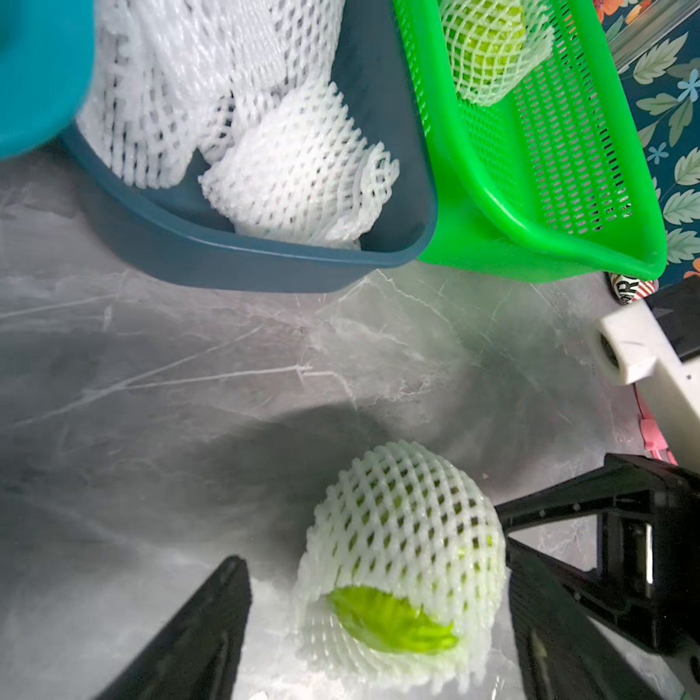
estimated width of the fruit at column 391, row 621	0.8 inches
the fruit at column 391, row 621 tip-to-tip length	1.9 inches
